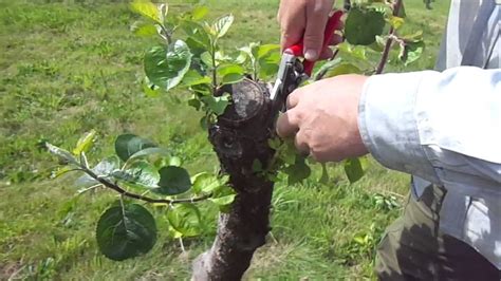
Operator: Tell me if the pruning shears seen at (x=298, y=66) is wider than 8 centimetres.
Robot: Nope
Operator: Tell me how far into the scene the pruning shears seen at (x=298, y=66) sits, measured from the camera. A rough figure will do. Don't use digits.
Robot: One hundred thirty-six centimetres
Operator: How long is the shirt cuff seen at (x=394, y=123) at its longest point? A rough figure will do. Don't use digits.
Robot: Eleven centimetres
Operator: Where along the depth axis is the young branch seen at (x=140, y=195), counting from the camera? A rough figure will do. Don't use digits.
Robot: One hundred thirty-two centimetres
